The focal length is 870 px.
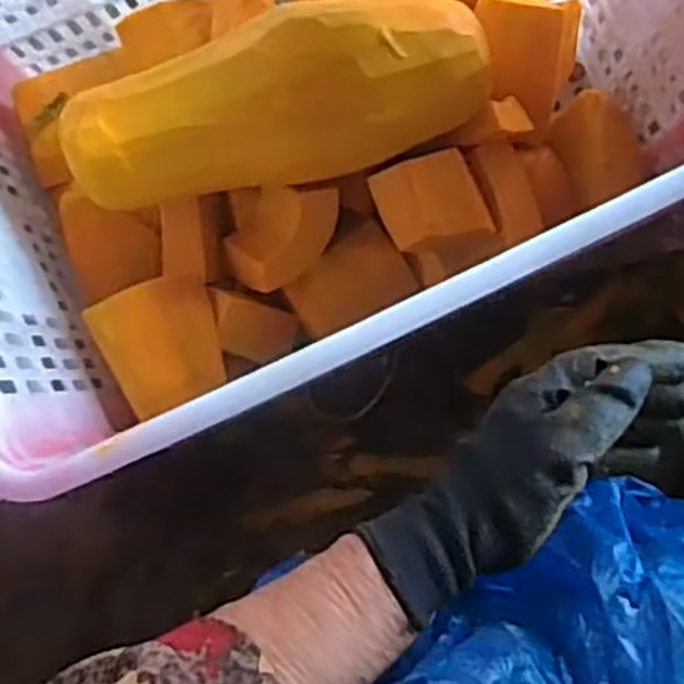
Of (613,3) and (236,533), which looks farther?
(236,533)

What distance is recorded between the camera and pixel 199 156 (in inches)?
23.53

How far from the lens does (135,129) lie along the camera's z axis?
0.59 meters

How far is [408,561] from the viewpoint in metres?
0.36

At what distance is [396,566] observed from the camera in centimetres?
36.5

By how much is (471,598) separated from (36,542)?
416mm

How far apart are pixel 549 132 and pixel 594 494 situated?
35.0cm

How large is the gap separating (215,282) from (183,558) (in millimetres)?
236

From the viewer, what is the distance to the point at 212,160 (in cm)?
59.9

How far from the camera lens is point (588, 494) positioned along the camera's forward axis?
43.7cm

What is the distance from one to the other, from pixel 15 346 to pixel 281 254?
0.19 meters

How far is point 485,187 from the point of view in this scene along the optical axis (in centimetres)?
66.8

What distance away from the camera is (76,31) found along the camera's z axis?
2.246 ft

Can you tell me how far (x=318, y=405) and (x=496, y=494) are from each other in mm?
354

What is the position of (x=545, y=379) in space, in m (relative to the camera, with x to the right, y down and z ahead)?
(0.095, 0.017, 0.400)

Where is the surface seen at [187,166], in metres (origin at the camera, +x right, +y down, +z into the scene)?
(-0.103, -0.120, 0.602)

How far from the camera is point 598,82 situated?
709 millimetres

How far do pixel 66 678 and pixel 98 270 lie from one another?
39.5 cm

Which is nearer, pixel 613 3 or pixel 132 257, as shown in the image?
pixel 613 3

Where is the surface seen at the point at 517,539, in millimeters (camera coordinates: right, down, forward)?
(76, 85, 374)
